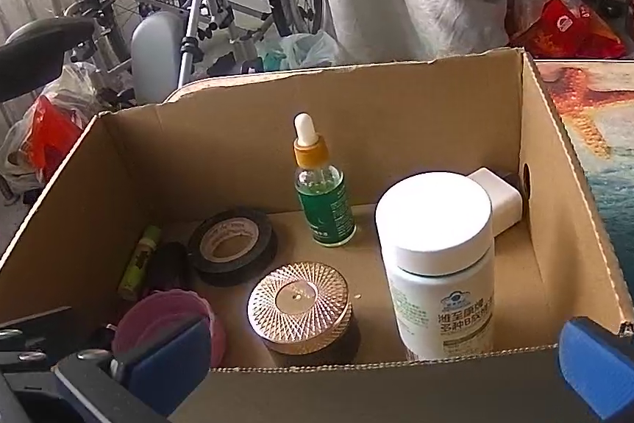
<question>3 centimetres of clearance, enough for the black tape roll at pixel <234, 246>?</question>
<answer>Nope.</answer>
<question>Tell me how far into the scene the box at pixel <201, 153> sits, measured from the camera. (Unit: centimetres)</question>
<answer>38.7</answer>
